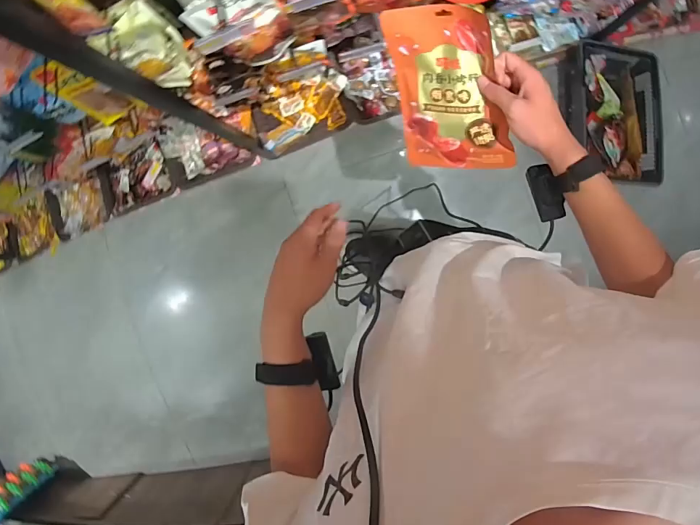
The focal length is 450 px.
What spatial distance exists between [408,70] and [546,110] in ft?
0.583

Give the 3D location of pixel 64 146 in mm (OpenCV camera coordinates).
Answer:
(-786, -282, 1006)

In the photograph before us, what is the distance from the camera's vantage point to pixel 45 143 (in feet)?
2.954

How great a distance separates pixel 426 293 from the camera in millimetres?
471

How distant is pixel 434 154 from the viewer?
0.571 m

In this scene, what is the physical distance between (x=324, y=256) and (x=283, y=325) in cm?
8.8

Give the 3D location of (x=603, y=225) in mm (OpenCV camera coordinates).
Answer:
(266, -32, 415)

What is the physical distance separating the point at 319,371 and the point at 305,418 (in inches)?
2.50

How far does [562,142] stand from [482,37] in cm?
14.5

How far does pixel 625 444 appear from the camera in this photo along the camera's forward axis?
18.0cm

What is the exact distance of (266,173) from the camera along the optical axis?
4.712ft

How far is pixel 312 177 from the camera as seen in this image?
1.481 metres

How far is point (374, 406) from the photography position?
1.099ft

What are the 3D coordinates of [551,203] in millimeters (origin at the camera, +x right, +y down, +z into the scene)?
(236, -65, 484)

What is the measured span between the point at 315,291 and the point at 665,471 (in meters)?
0.378

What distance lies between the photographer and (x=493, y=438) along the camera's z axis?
0.235 meters

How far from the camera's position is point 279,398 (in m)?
0.460

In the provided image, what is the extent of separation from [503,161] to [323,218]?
0.783 ft
